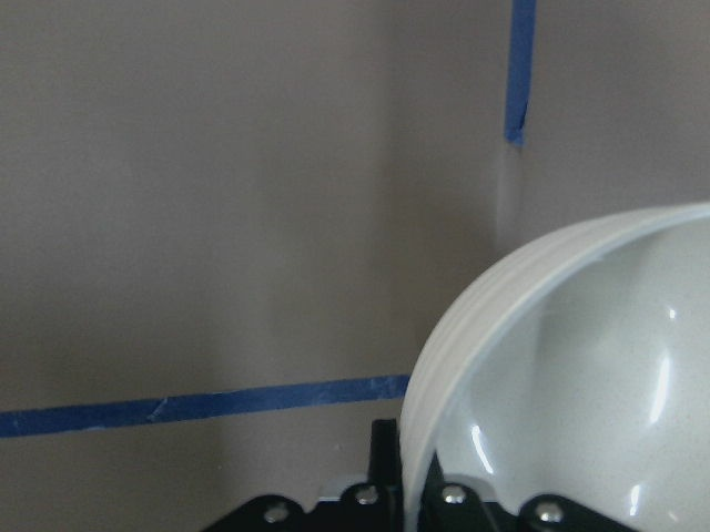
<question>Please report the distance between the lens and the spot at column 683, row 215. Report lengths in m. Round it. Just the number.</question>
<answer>0.15</answer>
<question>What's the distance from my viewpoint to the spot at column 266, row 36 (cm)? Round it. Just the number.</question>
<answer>18</answer>
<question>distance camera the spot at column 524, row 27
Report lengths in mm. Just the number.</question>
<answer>194</answer>
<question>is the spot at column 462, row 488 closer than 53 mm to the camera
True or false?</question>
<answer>false</answer>
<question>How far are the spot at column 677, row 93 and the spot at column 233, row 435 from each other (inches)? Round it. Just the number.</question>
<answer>9</answer>
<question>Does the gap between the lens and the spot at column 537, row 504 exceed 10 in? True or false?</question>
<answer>false</answer>
